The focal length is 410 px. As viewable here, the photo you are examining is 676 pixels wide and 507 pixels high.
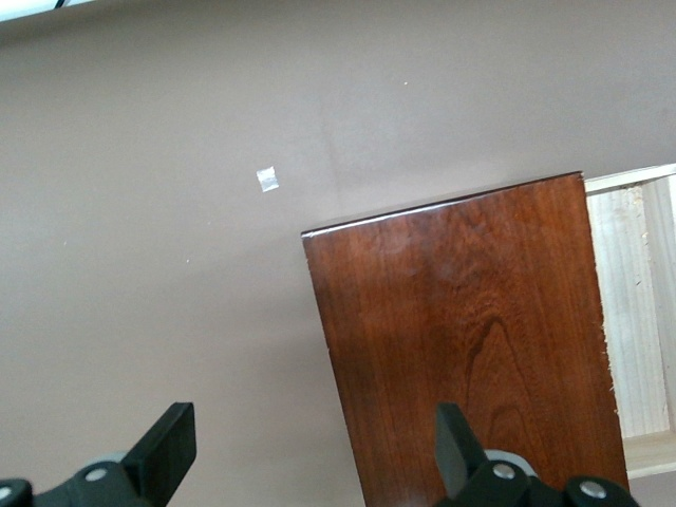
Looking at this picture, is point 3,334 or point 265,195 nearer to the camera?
point 265,195

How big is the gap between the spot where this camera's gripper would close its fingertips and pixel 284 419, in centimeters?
49.5

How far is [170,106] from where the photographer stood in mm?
563

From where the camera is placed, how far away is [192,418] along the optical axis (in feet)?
0.506

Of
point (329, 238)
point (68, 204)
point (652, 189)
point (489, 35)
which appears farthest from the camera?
point (68, 204)

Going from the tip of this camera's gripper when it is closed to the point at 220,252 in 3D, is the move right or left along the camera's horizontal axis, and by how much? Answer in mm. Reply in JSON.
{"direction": "left", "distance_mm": 164}

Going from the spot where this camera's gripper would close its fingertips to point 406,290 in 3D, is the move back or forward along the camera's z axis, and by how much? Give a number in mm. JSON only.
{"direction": "forward", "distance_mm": 212}

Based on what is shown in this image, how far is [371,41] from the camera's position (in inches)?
21.41

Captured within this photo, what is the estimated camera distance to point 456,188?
1.856 ft

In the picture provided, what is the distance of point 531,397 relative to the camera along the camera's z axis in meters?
0.386

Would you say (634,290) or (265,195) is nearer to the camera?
(634,290)

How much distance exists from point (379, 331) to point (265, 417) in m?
0.330

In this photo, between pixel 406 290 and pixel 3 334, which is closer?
pixel 406 290

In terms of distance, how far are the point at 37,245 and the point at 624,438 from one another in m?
0.822

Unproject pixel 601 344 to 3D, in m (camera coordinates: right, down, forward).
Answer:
(0.241, 0.080, 0.376)

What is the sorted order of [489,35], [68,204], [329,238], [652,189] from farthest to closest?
1. [68,204]
2. [489,35]
3. [652,189]
4. [329,238]

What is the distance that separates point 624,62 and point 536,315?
0.402 metres

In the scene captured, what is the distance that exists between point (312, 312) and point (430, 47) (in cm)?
39.8

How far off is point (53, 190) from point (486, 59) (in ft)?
2.075

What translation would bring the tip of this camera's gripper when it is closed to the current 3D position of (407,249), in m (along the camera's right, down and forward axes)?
(0.070, -0.070, 0.207)

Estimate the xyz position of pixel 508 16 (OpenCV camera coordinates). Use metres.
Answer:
(0.220, -0.319, 0.534)

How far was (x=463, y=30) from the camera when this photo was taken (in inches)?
21.19

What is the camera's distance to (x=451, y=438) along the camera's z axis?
0.409ft

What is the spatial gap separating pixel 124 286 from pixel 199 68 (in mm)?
330

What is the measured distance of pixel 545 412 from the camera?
15.25 inches

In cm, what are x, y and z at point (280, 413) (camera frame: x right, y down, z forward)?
(-9.2, 23.5, 61.7)

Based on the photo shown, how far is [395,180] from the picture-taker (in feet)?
1.860
